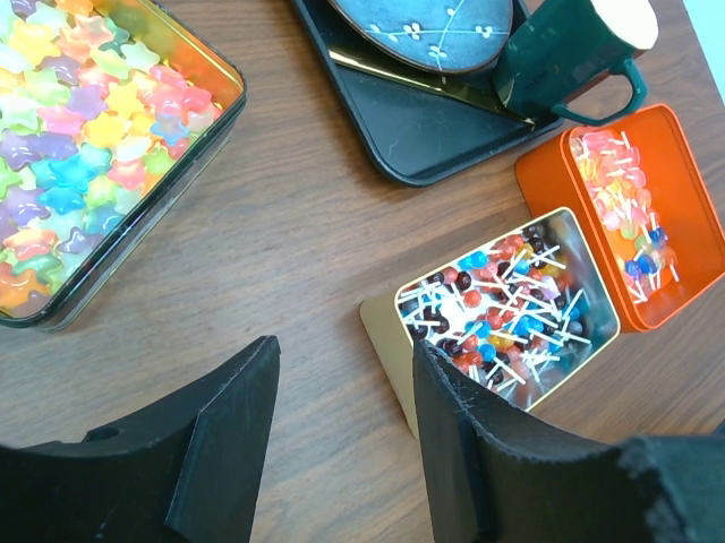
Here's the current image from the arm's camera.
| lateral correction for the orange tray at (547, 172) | right |
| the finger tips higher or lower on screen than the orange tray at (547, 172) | lower |
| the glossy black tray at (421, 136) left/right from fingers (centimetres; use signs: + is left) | -5.3 |
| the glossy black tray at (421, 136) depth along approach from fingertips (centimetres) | 24.7 |
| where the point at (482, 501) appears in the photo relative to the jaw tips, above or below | below |
